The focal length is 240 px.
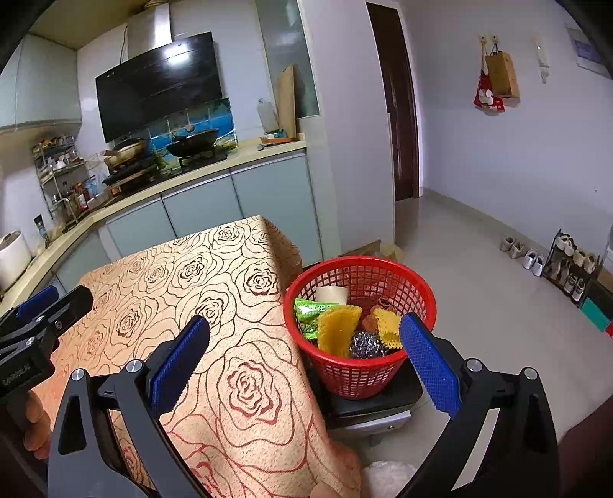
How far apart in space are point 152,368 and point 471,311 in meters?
1.296

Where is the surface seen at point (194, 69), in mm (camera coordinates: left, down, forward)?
(687, -1132, 1019)

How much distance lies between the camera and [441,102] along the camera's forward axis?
4.869 ft

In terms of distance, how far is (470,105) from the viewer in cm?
122.5

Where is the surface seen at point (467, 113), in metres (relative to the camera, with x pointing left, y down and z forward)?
(-1.294, -1.098, 1.291)

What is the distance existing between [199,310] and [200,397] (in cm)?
15.1

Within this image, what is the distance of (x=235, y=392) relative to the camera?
20.9cm

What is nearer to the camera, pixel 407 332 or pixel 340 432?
pixel 407 332

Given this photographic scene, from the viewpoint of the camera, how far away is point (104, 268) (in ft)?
1.706

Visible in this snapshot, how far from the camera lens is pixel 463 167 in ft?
5.243

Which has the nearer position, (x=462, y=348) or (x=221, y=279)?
(x=221, y=279)

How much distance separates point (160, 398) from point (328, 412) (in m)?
0.367

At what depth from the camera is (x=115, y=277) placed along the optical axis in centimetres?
46.7

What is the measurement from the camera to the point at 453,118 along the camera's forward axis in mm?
1457

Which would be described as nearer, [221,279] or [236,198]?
[221,279]

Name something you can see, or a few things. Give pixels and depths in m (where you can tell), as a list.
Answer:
- paper cup [331,295]: 0.340 m
- steel scourer [365,344]: 0.283 m
- shoe rack [571,264]
- green snack packet [312,310]
- red mesh basket [360,262]
- dark stool [367,406]: 0.330 m

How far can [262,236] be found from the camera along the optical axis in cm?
49.3

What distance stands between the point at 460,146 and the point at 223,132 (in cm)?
187.0
